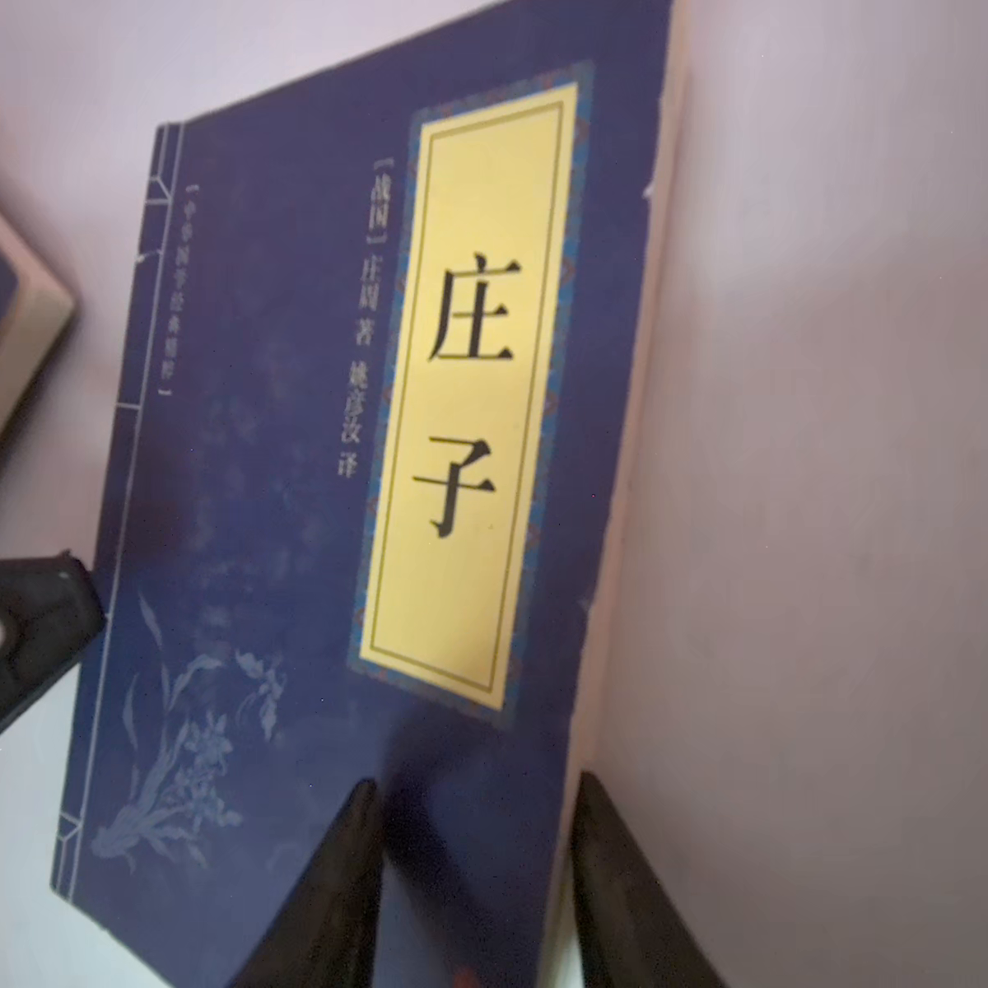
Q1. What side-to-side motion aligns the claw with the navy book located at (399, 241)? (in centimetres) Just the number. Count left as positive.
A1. 1.8

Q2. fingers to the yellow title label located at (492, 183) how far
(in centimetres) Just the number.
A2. 10.3

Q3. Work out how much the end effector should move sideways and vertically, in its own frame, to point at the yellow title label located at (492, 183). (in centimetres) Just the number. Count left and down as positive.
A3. -0.1, -9.0

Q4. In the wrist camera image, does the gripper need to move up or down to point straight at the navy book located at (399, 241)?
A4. up

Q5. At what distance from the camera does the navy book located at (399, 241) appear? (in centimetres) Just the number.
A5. 10.9

